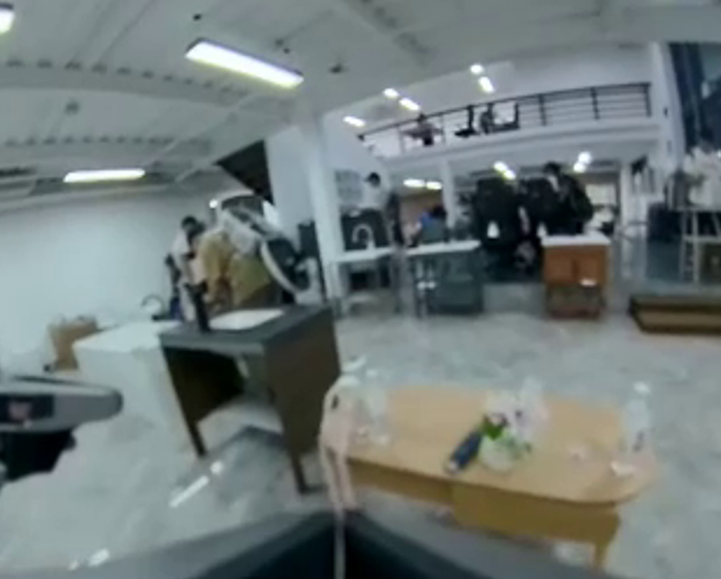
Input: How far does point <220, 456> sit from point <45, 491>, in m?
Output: About 1.179 m
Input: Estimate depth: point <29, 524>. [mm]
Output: About 1152 mm
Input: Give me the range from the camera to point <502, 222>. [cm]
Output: About 409.0 cm
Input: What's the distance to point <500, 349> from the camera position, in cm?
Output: About 278.2 cm
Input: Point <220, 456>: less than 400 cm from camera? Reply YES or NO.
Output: YES
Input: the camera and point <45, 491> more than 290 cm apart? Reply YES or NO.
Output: NO
